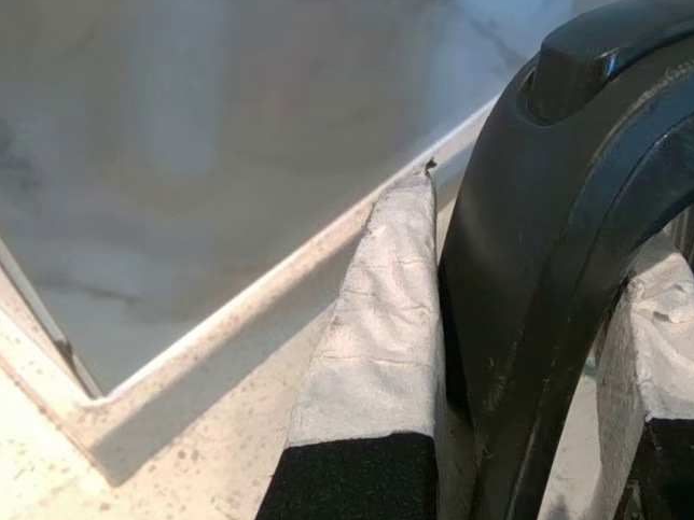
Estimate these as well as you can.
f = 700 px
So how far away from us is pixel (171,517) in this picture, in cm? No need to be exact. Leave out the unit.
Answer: 35
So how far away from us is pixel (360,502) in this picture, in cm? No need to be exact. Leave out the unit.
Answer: 7
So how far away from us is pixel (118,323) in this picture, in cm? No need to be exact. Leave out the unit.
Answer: 33
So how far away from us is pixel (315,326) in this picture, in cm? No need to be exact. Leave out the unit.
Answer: 42
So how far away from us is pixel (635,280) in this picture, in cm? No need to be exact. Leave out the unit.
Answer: 10
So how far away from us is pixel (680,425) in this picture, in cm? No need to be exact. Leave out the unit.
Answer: 8
